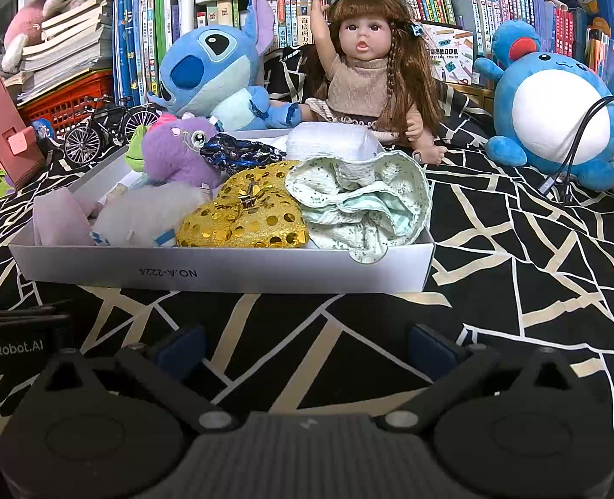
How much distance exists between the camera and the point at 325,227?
0.173 m

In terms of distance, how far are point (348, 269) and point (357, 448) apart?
12.3cm

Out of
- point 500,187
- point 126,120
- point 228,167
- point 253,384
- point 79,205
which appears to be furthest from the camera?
point 126,120

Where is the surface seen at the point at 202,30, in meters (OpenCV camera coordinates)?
(-0.133, -0.280, 0.324)

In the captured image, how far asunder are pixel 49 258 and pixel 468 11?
651mm

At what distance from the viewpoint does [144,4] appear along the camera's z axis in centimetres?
34.9

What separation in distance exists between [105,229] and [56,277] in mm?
58

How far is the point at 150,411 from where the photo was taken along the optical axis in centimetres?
5.4

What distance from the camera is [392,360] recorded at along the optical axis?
14.4cm

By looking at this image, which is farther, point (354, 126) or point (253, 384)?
point (354, 126)

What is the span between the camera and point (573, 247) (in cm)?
21.2

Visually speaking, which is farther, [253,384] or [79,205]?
[79,205]

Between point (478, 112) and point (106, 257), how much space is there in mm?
509

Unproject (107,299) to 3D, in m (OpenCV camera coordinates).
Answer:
(-0.128, 0.032, 0.175)

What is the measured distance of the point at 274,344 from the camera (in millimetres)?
152

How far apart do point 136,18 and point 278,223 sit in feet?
1.567

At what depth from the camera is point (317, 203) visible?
6.80 inches

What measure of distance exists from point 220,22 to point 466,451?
56.5 cm

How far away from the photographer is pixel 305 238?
0.536ft

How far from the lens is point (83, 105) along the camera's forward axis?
0.410 m

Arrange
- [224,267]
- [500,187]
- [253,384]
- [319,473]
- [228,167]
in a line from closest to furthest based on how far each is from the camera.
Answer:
[319,473] < [253,384] < [224,267] < [228,167] < [500,187]

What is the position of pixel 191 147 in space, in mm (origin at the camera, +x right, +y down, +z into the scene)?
(-100, -88, 254)

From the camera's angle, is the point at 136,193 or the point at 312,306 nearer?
the point at 312,306
